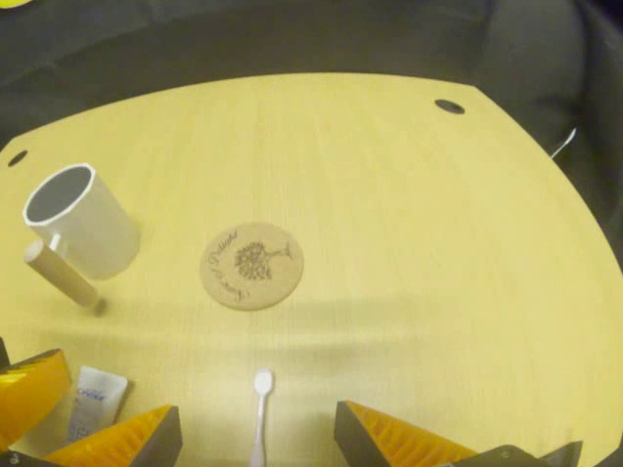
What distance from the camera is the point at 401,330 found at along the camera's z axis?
0.210 m

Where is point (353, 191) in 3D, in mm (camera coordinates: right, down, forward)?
(41, -46, 302)

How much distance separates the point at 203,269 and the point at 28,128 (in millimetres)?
732

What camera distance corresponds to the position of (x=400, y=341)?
0.672ft

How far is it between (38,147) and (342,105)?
1.885 ft

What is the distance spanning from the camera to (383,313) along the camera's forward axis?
219 mm

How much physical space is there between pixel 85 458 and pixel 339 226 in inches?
10.00

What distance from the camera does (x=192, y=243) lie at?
10.07 inches

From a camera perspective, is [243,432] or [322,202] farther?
[322,202]

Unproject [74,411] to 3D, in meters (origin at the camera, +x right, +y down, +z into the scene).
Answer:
(-0.164, 0.140, 0.139)

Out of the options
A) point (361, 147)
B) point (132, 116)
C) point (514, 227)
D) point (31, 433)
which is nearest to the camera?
point (31, 433)

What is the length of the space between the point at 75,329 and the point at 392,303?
0.259 meters

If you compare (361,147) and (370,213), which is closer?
(370,213)

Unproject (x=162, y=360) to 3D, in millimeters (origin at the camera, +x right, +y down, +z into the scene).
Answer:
(-104, 101, 187)

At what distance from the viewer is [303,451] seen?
0.501 ft

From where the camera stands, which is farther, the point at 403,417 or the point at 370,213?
the point at 370,213

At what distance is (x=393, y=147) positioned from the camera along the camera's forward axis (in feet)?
1.177

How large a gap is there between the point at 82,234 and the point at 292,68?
525 mm

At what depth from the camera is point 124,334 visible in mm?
197

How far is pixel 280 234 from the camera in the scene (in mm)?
262

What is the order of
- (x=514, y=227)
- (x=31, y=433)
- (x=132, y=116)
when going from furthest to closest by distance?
(x=132, y=116), (x=514, y=227), (x=31, y=433)

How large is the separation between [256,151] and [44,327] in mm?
305

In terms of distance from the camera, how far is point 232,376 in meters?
0.184
